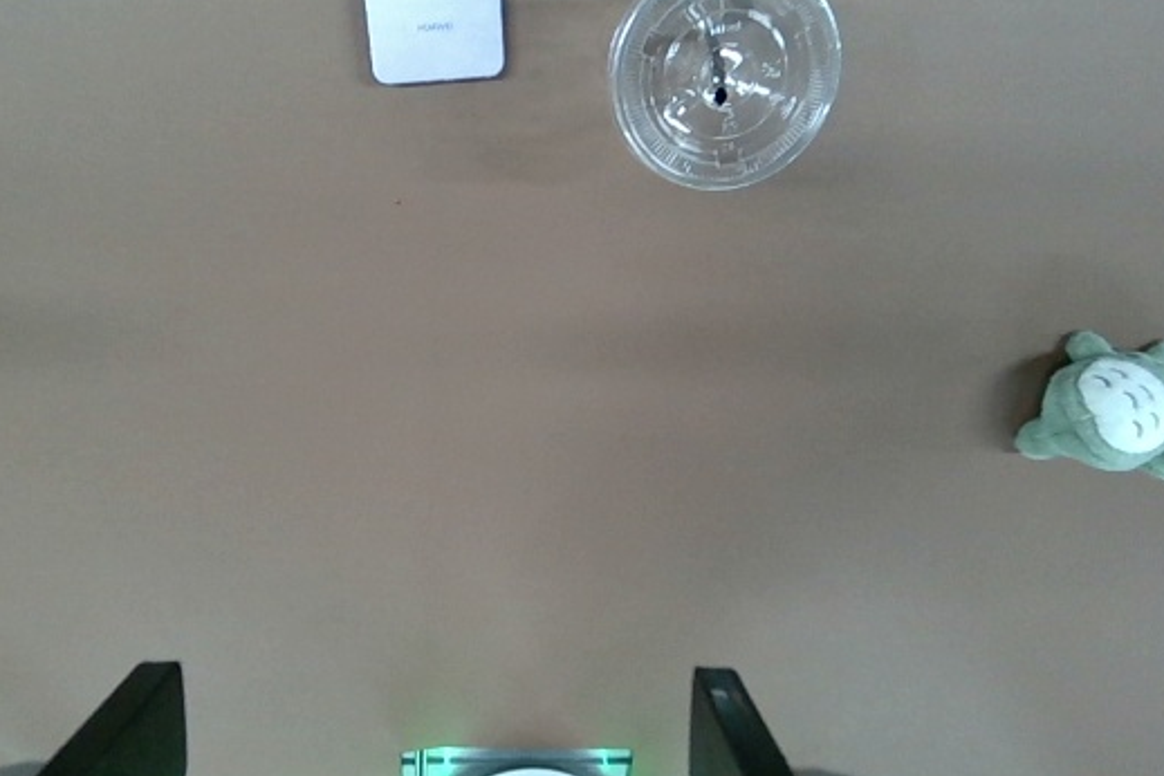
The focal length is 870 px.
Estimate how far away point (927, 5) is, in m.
0.494
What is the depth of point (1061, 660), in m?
0.716
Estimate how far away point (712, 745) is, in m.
0.132
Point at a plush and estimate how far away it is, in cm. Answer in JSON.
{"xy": [1118, 409], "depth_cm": 53.8}
